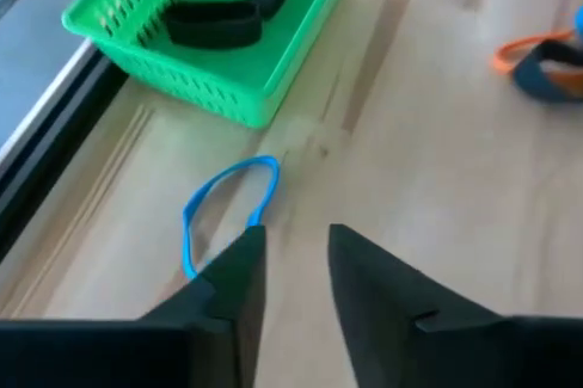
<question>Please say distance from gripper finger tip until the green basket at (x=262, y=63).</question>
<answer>roughly 15cm</answer>
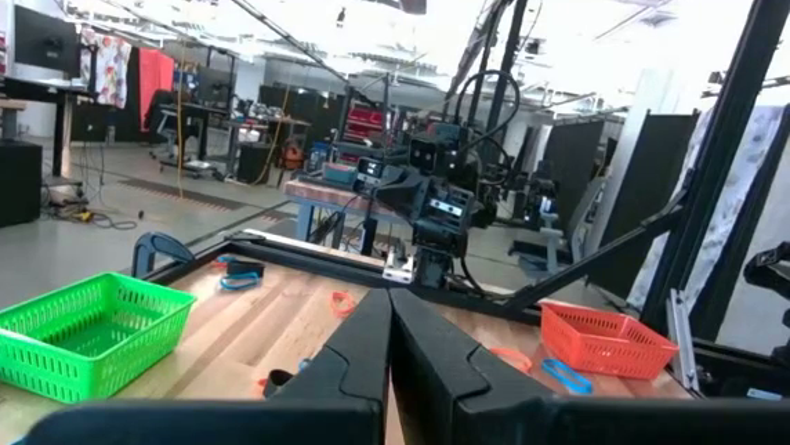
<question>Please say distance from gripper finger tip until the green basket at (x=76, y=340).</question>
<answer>roughly 44cm</answer>
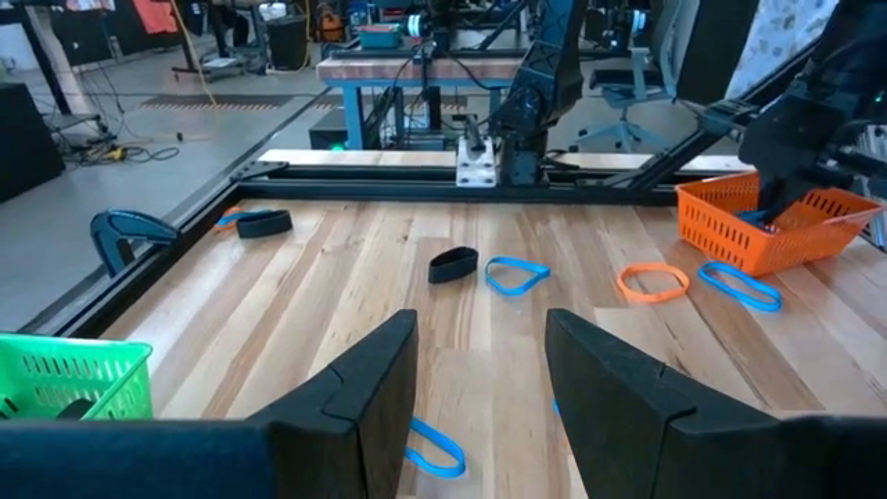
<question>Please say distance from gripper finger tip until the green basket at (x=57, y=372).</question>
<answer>roughly 32cm</answer>
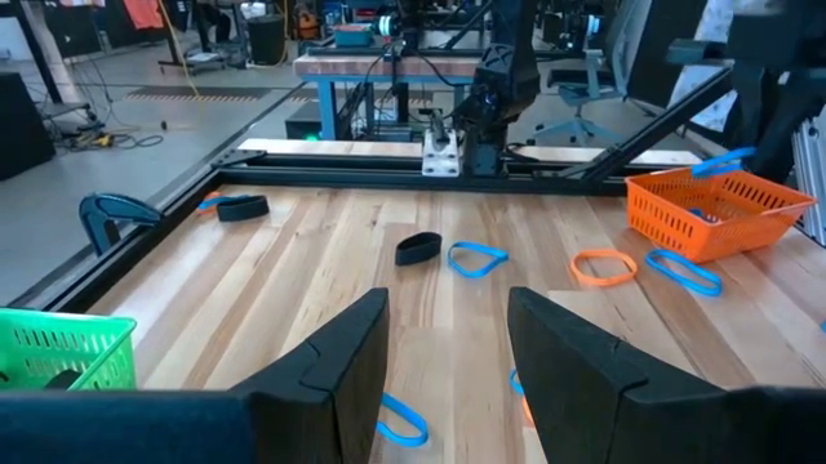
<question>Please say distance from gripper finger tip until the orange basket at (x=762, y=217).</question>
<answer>roughly 44cm</answer>
